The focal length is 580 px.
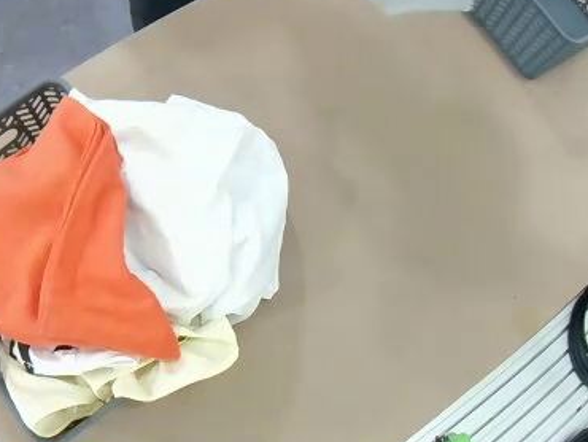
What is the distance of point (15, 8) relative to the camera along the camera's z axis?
1.64 meters

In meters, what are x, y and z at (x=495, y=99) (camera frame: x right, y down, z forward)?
(0.272, -0.168, 0.740)

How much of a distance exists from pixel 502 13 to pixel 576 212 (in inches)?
11.11

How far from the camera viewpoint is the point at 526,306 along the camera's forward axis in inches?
26.47

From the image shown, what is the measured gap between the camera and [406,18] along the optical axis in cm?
75.7

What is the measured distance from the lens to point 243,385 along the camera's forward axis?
1.980ft

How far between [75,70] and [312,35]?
1.000 feet

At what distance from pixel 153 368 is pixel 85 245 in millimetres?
117

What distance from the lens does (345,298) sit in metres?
0.64

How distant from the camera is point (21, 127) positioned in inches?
21.85

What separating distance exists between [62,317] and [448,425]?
0.57 meters

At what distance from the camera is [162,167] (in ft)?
1.65

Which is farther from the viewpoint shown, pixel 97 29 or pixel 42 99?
pixel 97 29

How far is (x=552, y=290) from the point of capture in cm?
68.3

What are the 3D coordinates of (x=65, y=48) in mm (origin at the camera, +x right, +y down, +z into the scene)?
(-684, -542, 1619)

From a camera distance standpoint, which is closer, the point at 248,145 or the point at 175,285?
the point at 175,285

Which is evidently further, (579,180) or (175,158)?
(579,180)

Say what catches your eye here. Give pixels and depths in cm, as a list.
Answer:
- orange-red garment (37,240): 43.3 cm
